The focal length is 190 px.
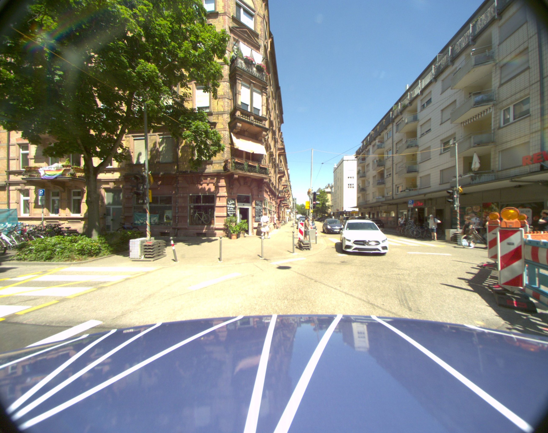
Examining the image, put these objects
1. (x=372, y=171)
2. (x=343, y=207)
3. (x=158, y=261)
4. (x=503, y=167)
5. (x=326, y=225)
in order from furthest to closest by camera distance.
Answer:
(x=343, y=207) > (x=372, y=171) > (x=326, y=225) > (x=503, y=167) > (x=158, y=261)

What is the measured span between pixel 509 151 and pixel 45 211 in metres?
31.9

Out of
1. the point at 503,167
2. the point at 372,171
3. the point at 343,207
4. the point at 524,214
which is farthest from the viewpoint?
the point at 343,207

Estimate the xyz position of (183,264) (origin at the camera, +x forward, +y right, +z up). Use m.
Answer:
(7.22, -3.44, -1.71)

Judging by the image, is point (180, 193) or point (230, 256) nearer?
point (230, 256)

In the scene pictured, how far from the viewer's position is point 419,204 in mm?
20644

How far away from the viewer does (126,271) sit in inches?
256

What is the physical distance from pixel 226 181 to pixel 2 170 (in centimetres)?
1751

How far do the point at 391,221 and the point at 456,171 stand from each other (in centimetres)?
1220

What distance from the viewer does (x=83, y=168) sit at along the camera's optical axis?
8438mm

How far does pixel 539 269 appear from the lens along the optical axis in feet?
9.96

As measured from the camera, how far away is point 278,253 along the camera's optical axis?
30.3ft

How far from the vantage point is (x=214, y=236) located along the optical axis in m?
12.9

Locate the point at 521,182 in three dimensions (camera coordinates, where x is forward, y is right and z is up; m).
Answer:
(10.17, 13.01, 1.92)

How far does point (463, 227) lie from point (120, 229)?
70.7 ft

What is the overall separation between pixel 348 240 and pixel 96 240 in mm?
11487

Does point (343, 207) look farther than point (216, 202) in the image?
Yes

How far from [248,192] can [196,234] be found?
15.5ft

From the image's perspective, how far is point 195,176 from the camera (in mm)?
13047

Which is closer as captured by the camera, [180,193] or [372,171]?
[180,193]

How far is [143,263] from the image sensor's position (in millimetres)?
6907

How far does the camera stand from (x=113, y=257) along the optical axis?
326 inches

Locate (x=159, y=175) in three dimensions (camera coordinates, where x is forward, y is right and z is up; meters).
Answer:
(13.21, -7.92, 2.94)
